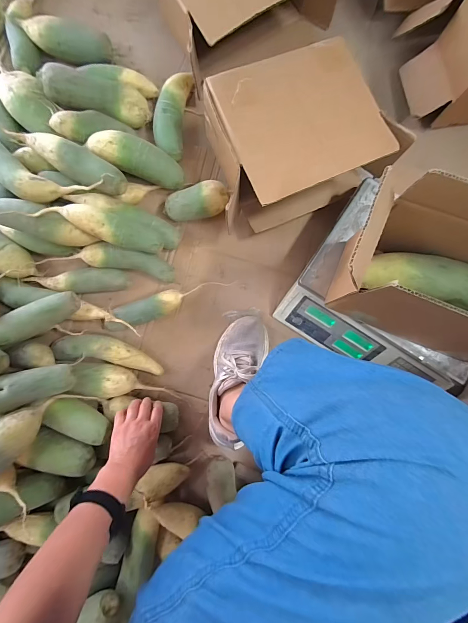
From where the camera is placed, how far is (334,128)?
0.509 meters

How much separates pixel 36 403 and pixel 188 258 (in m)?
0.382

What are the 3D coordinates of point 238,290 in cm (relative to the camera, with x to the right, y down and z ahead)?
(1.0, -4.5, 64.0)

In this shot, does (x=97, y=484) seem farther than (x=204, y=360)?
No

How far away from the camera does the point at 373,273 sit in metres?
0.450

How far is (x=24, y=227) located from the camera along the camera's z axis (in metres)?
0.543

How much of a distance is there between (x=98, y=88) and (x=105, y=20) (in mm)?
235

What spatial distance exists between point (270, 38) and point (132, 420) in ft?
2.737

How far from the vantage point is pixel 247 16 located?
21.06 inches

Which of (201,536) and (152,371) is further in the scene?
(152,371)

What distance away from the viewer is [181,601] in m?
0.265

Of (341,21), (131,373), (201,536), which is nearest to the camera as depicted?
(201,536)

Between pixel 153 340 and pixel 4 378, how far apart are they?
9.91 inches

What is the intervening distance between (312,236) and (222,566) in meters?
0.571

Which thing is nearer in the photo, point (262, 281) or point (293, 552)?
point (293, 552)

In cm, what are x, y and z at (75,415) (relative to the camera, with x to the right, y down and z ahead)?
(-27.8, 18.3, 53.2)

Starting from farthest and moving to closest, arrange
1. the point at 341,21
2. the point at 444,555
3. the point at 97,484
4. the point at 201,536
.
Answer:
the point at 341,21 > the point at 97,484 > the point at 201,536 > the point at 444,555

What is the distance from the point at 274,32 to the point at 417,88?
1.070 ft

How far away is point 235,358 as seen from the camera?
56.0 centimetres

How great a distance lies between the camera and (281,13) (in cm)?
63.7

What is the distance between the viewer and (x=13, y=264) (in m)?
0.577

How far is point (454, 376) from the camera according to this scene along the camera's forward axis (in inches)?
20.81

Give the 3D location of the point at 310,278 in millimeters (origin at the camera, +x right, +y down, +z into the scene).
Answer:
(136, -58, 537)
